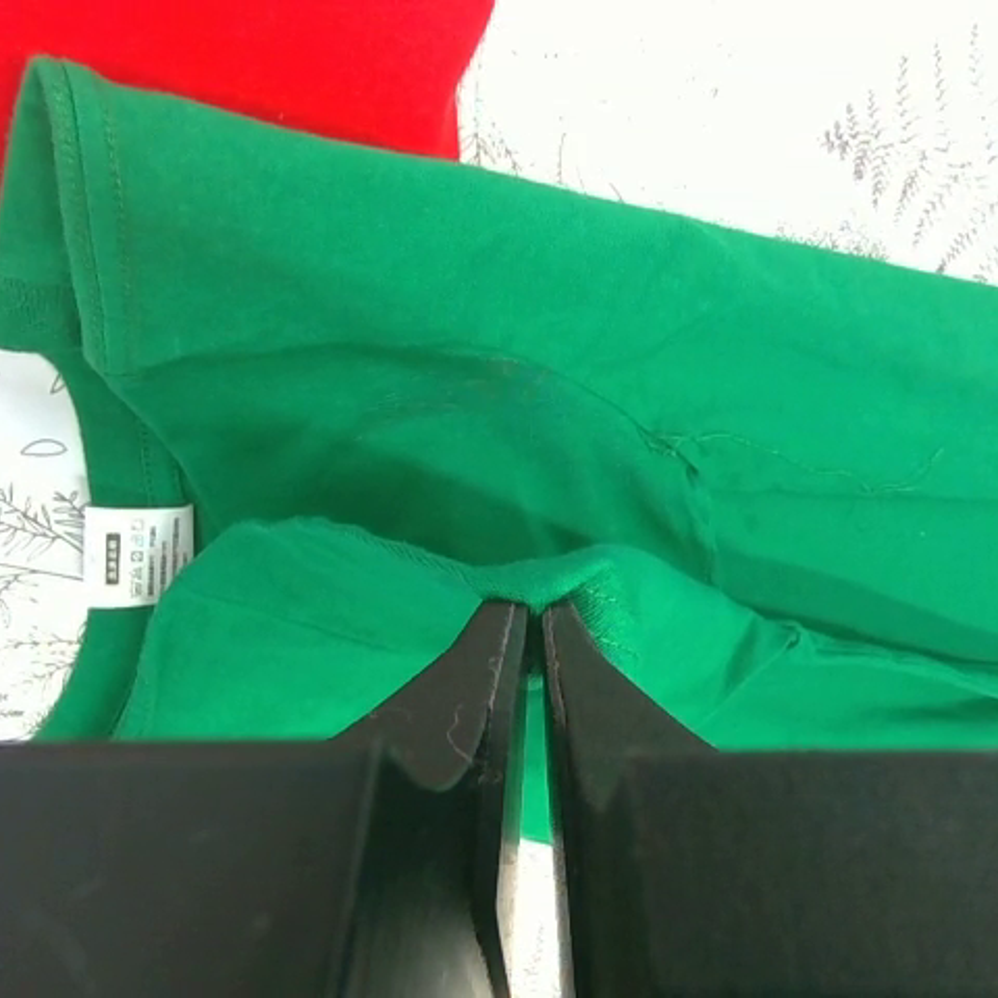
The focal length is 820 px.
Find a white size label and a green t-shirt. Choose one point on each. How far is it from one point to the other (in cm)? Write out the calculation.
White size label: pixel (134, 549), depth ≈ 24.1 cm
Green t-shirt: pixel (855, 504), depth ≈ 34.3 cm
Difference in the image plane ≈ 25.5 cm
Depth difference = 34.3 − 24.1 = 10.2 cm
Distance = √(difference in the image plane² + depth difference²) = √(25.5² + 10.2²) = 27.5 cm
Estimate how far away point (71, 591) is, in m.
0.247
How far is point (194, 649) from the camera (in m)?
0.231
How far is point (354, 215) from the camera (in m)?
0.197
